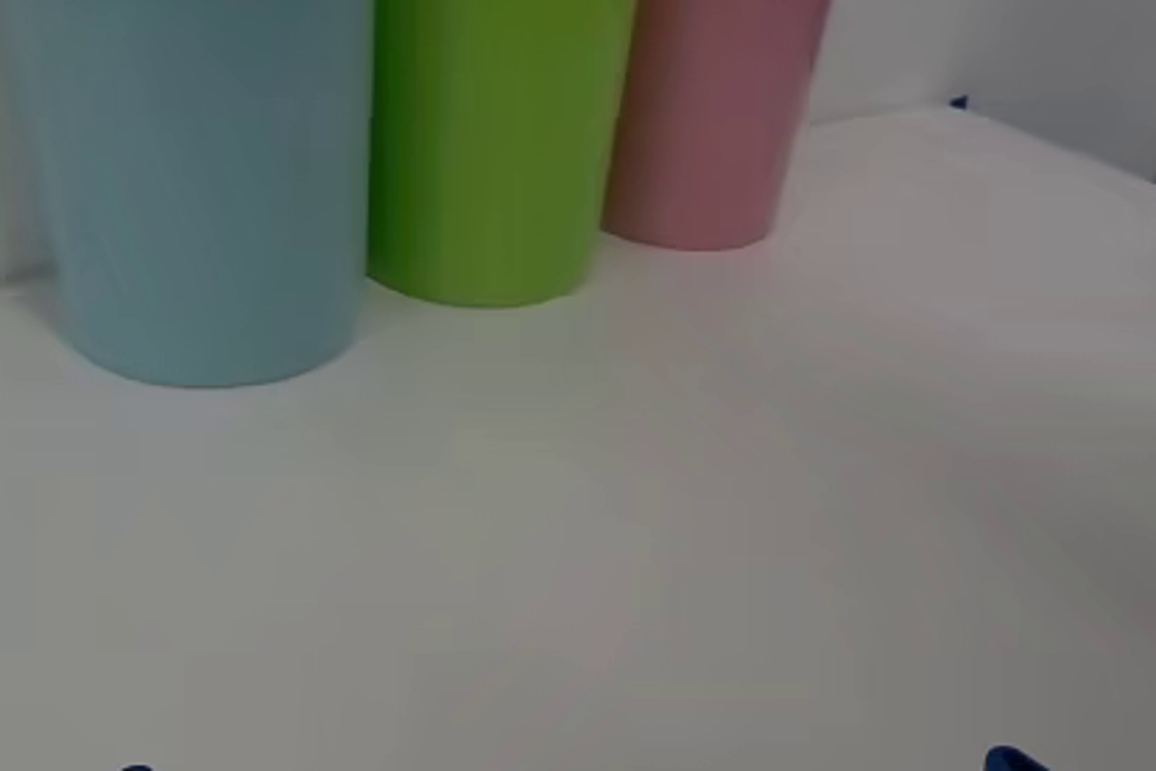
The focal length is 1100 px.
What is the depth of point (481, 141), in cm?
56.5
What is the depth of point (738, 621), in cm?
43.8
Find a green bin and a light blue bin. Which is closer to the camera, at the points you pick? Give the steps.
Green bin: at (504, 1), depth ≈ 52.2 cm
Light blue bin: at (194, 57), depth ≈ 43.1 cm
Compare the depths: 43.1 < 52.2
Answer: light blue bin
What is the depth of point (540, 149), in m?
0.577
